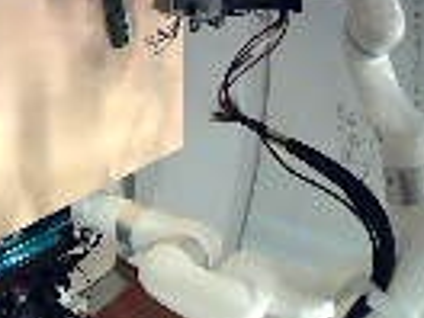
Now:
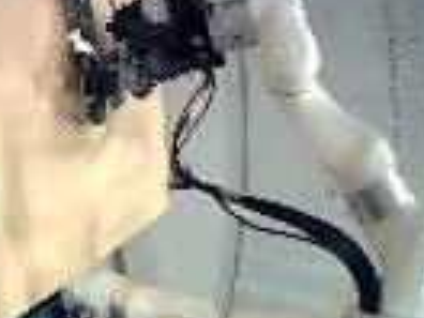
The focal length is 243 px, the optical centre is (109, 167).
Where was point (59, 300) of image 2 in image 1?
[68, 219]
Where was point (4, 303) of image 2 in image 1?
[15, 209]
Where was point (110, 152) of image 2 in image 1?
[130, 79]
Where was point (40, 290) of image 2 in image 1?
[50, 202]
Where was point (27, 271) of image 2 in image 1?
[40, 180]
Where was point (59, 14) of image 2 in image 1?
out of view
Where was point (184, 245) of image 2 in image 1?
[196, 198]
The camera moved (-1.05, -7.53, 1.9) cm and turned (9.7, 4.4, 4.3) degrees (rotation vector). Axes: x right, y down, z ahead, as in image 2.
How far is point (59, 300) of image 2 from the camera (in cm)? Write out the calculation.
In image 1: (68, 219)
Lens distortion: too large to triangulate
Depth by eye: about 50.9 cm
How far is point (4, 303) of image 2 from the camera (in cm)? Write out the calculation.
In image 1: (15, 209)
Lens distortion: too large to triangulate
Depth by eye: about 35.6 cm
